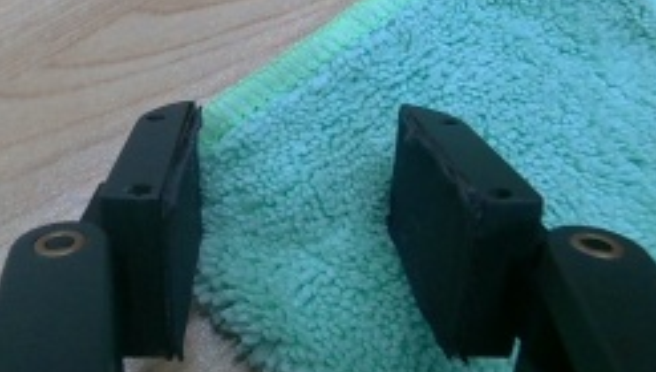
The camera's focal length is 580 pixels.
(1) Give the depth of the towel at 519,110 relative to the camera.
[A] 34mm
[B] 62mm
[C] 209mm
[D] 114mm
Solution: D
(2) Please tell me the depth of the surface at 572,43 as seen from the camera.
[A] 59mm
[B] 126mm
[C] 27mm
Solution: B
(3) Let me know the depth of the surface at 375,38.
[A] 115mm
[B] 173mm
[C] 394mm
[D] 261mm
Solution: A
(4) Distance of the surface at 9,126 from camera < 160mm?
[A] Yes
[B] No
Solution: A
(5) Tell me the distance from the viewpoint to the surface at 91,163.
[A] 70mm
[B] 108mm
Solution: B
(6) Along the viewing direction, how far away is the surface at 580,150?
[A] 33mm
[B] 209mm
[C] 62mm
[D] 113mm
Solution: D
